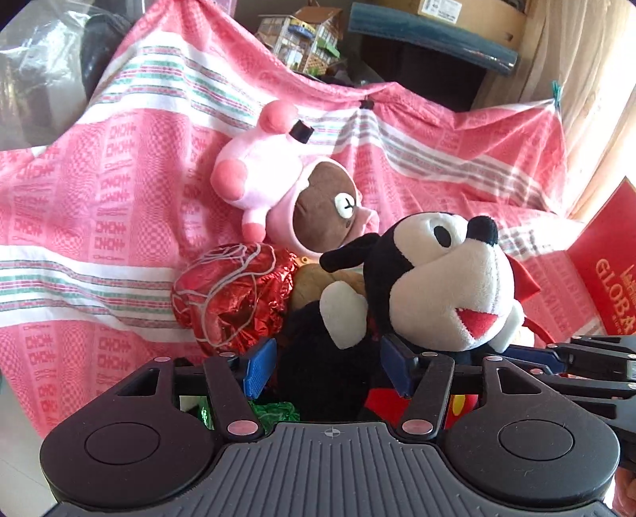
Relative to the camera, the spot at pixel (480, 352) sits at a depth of 15.0 centimeters.
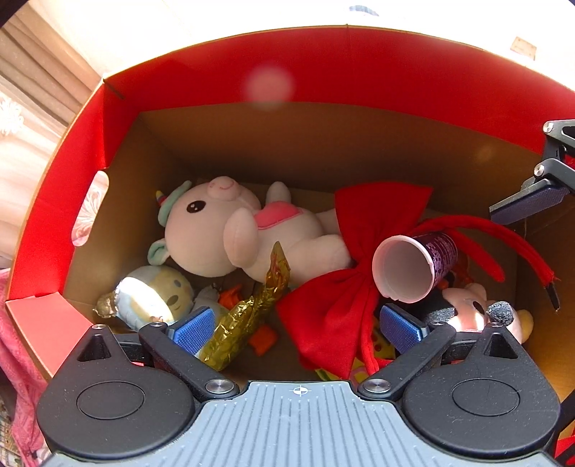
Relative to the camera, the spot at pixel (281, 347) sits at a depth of 28.7 centimeters.
